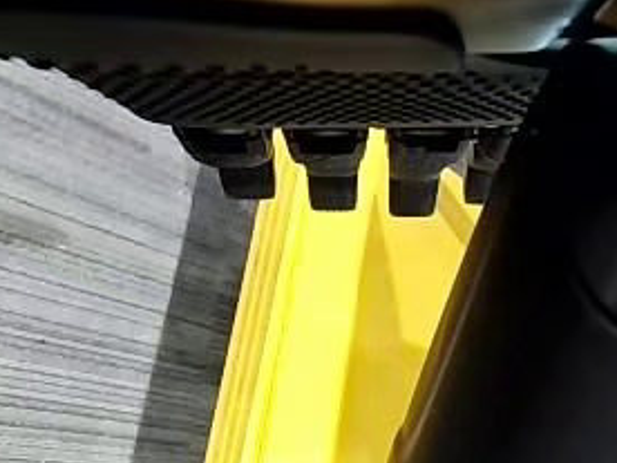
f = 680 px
Depth-wise, the surface at (54,95) or the surface at (52,48): which comes first? Answer: The surface at (52,48)
Checking: how far is the surface at (551,27) from my camera right now? In millimeters, please. A rough figure will do. Answer: 55 mm
I'd like the distance from the camera to the surface at (79,124). In millimeters, please. A rough figure will do. Answer: 623 mm
What distance separates the surface at (497,240) from the camera? In millimeters, please. A rough figure will do. Answer: 59 mm
What's the range from the camera to the surface at (291,115)? In millimeters, please. A rough figure will do. Answer: 88 mm
